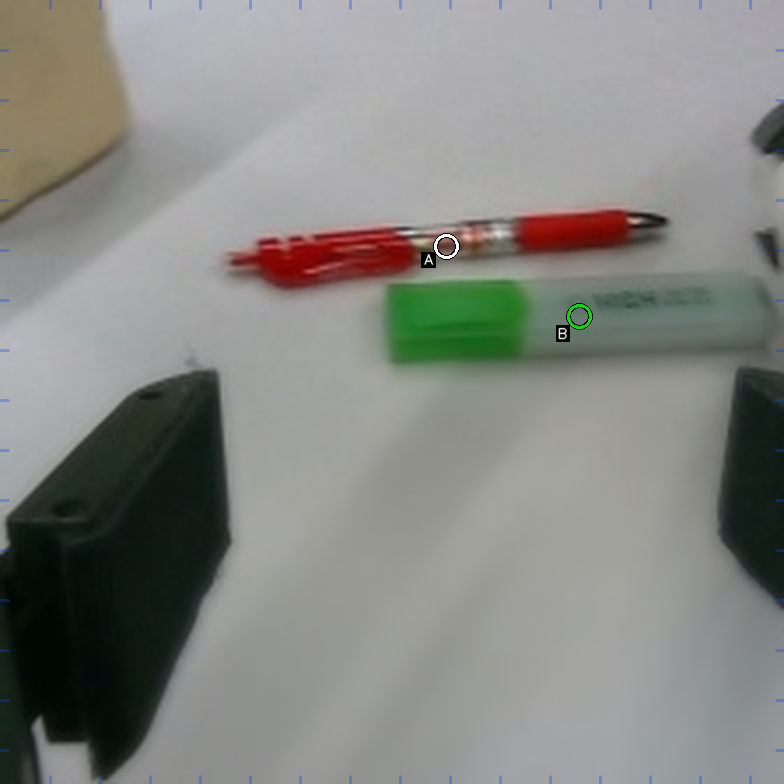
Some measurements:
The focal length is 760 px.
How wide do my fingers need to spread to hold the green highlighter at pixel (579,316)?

1.0 inches

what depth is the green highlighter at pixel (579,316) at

8.9 inches

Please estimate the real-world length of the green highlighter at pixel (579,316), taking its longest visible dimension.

4.6 inches

